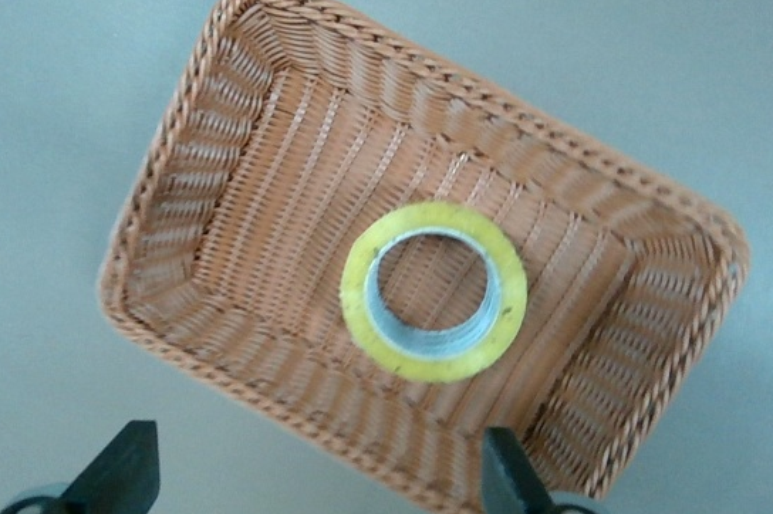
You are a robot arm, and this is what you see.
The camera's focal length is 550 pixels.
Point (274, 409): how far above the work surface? 0.061 m.
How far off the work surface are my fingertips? 0.235 m.
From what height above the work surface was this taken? 0.386 m.
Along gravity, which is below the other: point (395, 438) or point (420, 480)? Point (395, 438).
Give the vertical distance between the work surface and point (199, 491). 0.000 m.
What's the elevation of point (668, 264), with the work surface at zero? 0.031 m.
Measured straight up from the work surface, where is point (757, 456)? 0.000 m.
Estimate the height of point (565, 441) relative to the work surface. 0.033 m.
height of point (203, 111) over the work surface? 0.045 m.
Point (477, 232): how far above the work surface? 0.056 m.
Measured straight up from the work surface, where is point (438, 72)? 0.060 m.
